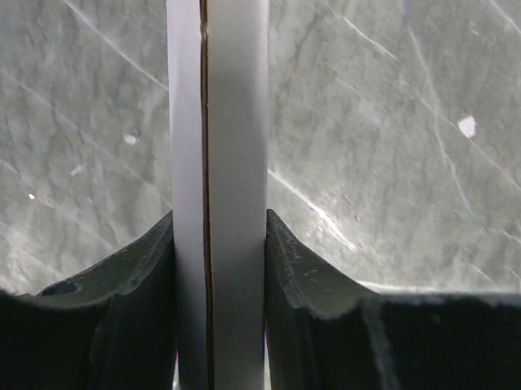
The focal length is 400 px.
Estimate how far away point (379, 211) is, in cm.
19.9
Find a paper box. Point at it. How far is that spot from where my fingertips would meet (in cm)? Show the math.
Where the fingertips would meet: pixel (225, 216), depth ≈ 14.9 cm
Paper box: pixel (234, 110), depth ≈ 10.0 cm
Forward = object depth - fingertip depth = 10.0 - 14.9 = -4.9 cm
Right of the fingertips ≈ 0.4 cm
Down from the fingertips ≈ -3.2 cm
Total distance = √(forward² + right² + down²) = √((-4.9)² + 0.4² + (-3.2)²) = 5.9 cm
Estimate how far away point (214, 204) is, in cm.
10.2
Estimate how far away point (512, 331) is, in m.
0.032
